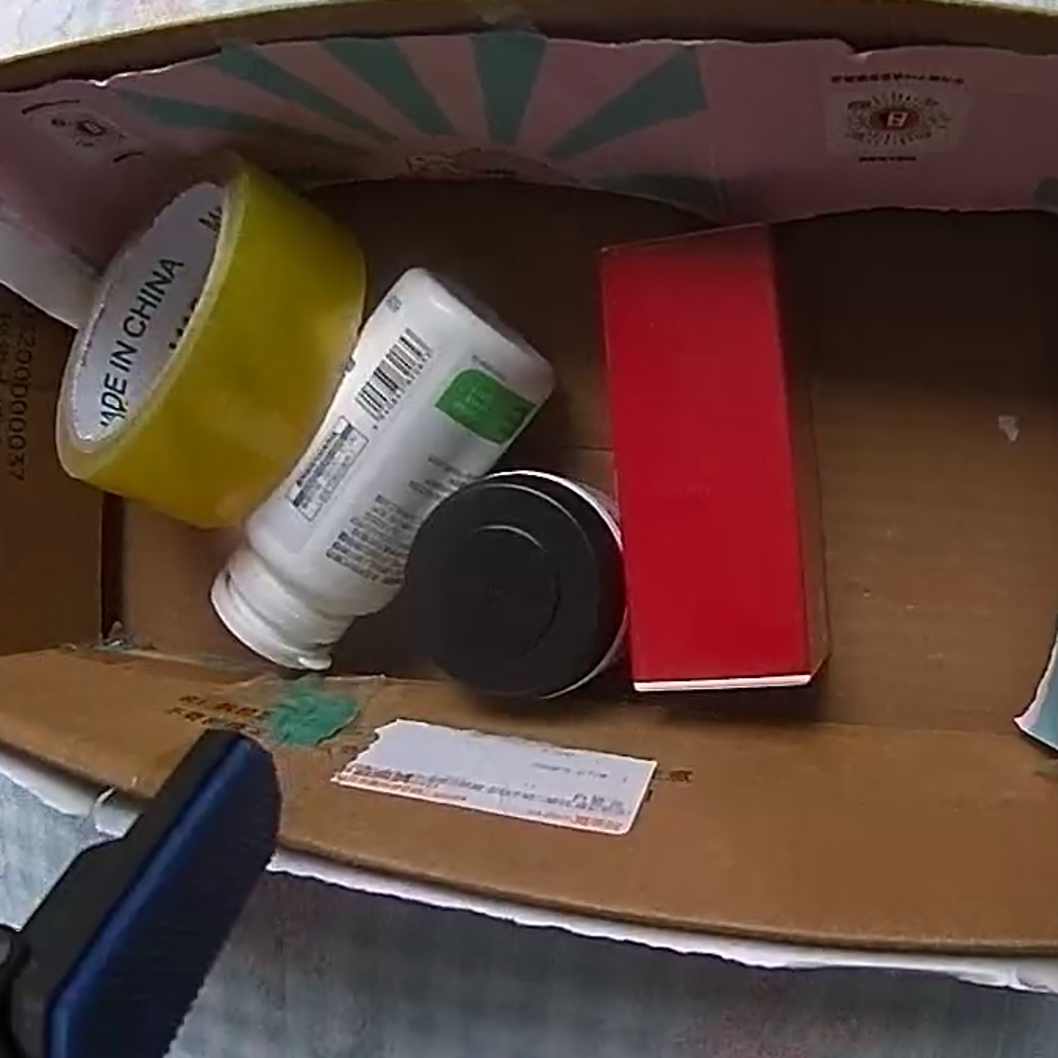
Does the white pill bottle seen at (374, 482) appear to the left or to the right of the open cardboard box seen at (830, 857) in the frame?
left

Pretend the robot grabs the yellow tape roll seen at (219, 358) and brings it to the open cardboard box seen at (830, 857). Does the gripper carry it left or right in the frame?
right

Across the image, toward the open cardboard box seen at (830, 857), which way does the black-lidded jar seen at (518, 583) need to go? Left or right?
right

